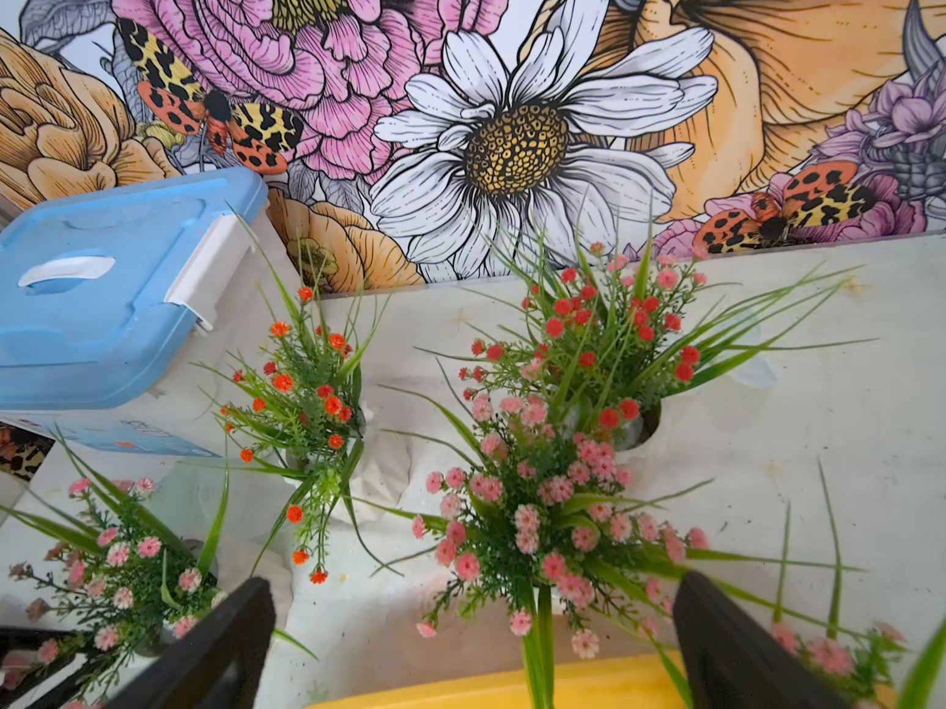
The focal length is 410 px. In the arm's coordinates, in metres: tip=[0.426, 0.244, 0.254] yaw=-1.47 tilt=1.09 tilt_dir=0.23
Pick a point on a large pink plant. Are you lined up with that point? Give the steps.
Large pink plant: at (326, 50)
Spot straight below the gripper: (530, 630)
Offset right in the picture ≈ -0.125 m
Offset up in the picture ≈ 0.375 m
Picture right, in the arm's axes = (cos(yaw), sin(yaw)) = (cos(-1.47), sin(-1.47)) = (0.101, -0.995)
Picture up, in the arm's axes = (-sin(yaw), cos(yaw)) = (0.995, 0.101)
Move = offset right × picture right + offset up × picture up = -0.125 × (0.101, -0.995) + 0.375 × (0.995, 0.101) = (0.360, 0.162) m
Goal = tip + move = (0.426, 0.244) + (0.360, 0.162) = (0.786, 0.406) m
Distance to move = √(0.360² + 0.162²) = 0.395 m
Lined up (within 0.02 m)? 0.395 ≥ 0.02, so no
